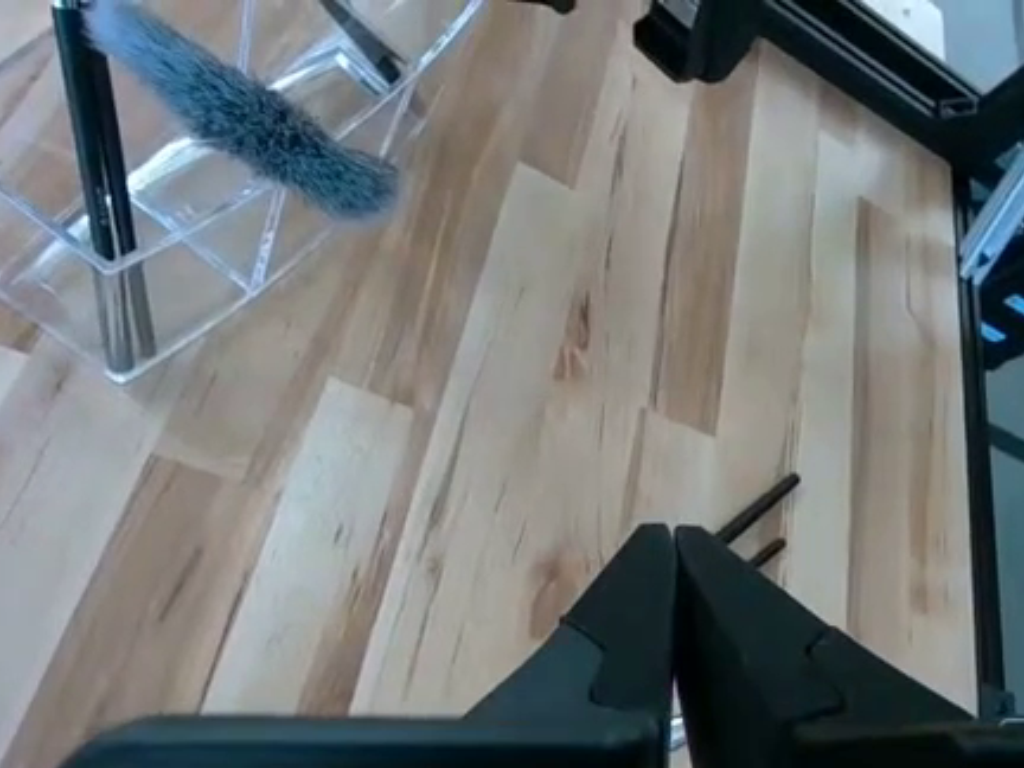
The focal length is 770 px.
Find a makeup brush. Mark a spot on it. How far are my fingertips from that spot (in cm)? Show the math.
Where the fingertips would meet: pixel (683, 567), depth ≈ 11.0 cm
Makeup brush: pixel (240, 117), depth ≈ 17.0 cm
Forward = object depth - fingertip depth = 17.0 - 11.0 = 6.0 cm
Right of the fingertips ≈ -9.3 cm
Down from the fingertips ≈ -9.0 cm
Total distance = √(forward² + right² + down²) = √(6.0² + (-9.3)² + (-9.0)²) = 14.3 cm
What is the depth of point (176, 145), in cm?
29.1
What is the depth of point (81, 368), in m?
0.251
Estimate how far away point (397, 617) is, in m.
0.275
